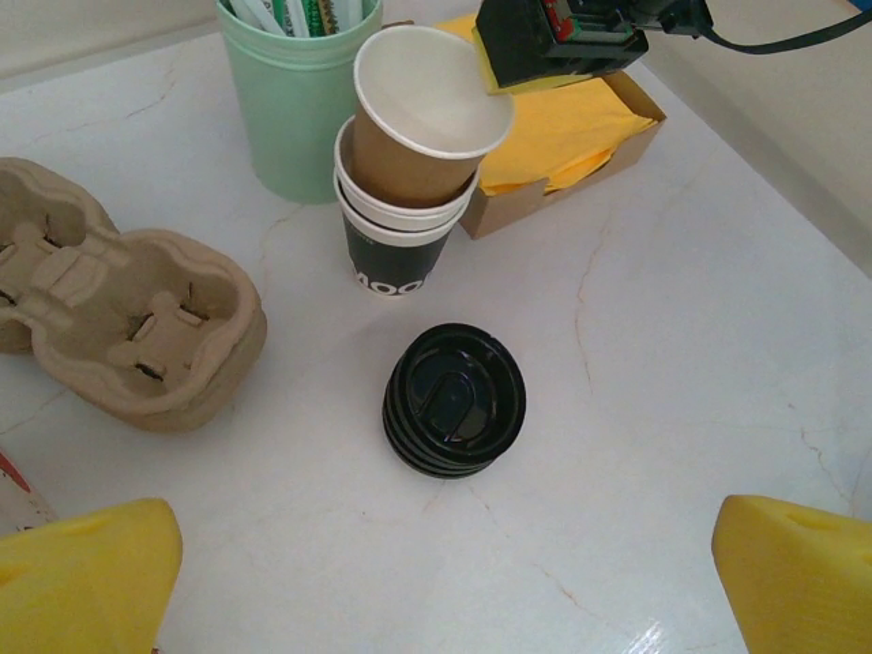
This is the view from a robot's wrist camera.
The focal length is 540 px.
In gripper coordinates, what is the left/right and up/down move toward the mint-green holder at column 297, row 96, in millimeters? Shift 96 millimeters left and 57 millimeters up.
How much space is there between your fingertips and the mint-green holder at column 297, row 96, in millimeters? Around 334 millimeters, I'd say.
